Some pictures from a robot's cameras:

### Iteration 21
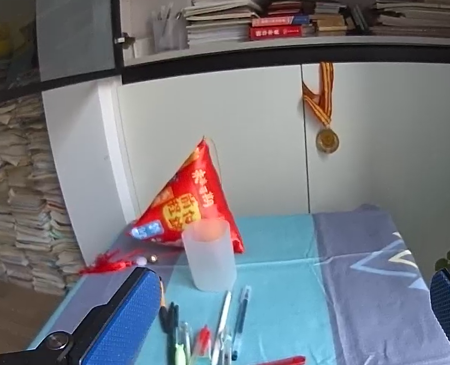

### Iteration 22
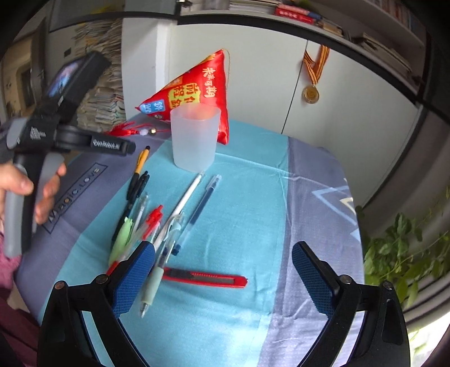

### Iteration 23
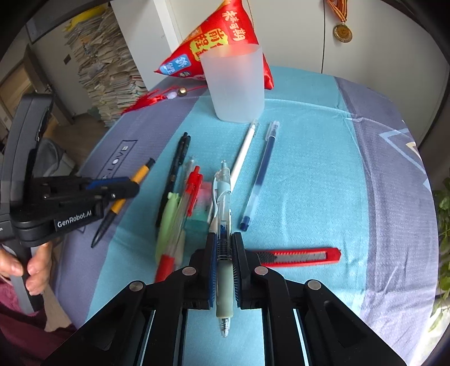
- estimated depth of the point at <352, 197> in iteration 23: 13.8 centimeters
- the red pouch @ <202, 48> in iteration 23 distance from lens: 20.6 centimeters
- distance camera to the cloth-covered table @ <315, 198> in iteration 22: 27.4 centimeters
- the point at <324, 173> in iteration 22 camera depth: 32.8 centimeters
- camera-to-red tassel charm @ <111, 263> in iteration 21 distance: 59.8 centimeters
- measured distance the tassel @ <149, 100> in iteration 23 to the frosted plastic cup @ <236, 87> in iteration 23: 21.7 centimeters
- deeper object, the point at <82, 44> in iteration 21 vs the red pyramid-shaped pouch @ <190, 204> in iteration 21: the point at <82, 44> in iteration 21
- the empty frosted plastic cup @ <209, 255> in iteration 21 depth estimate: 47.8 centimeters
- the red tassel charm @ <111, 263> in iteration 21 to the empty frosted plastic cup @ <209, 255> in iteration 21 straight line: 23.3 centimeters
